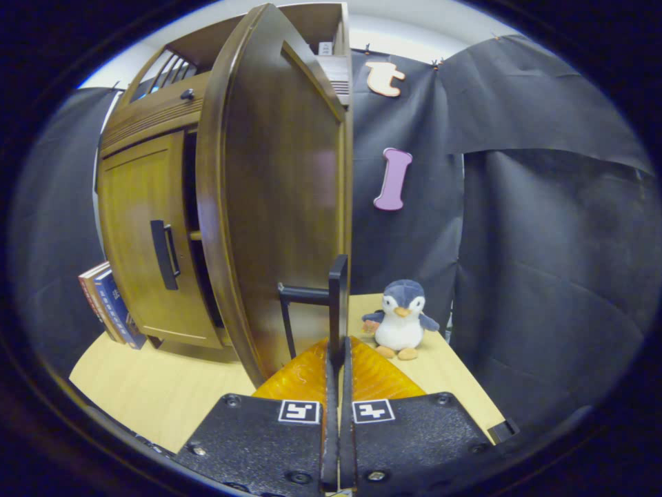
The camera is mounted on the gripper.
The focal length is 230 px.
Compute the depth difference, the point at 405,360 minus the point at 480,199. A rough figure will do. About -261 mm.
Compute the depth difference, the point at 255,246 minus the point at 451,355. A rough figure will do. About -325 mm.
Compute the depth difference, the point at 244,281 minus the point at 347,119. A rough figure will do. About -173 mm.
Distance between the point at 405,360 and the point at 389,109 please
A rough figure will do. About 1084 mm.
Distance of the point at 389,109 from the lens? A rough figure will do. About 782 mm.
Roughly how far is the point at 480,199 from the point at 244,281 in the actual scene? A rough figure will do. About 927 mm.
